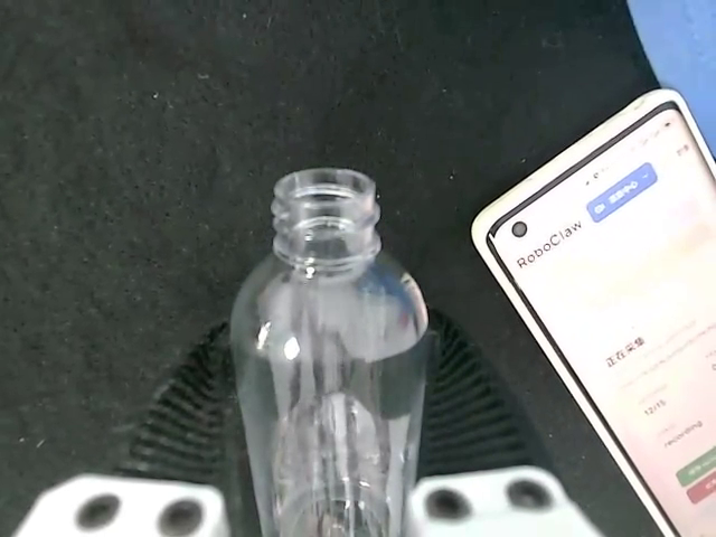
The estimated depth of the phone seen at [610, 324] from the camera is 16.9 cm.
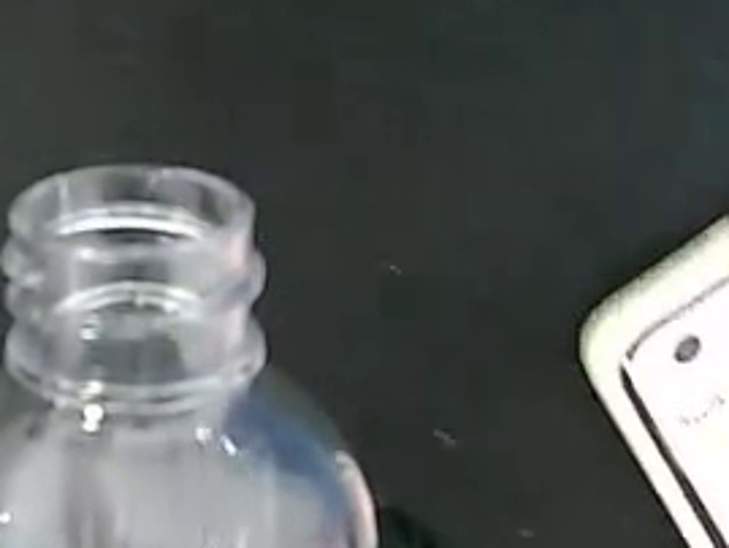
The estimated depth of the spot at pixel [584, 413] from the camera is 19.4 cm.
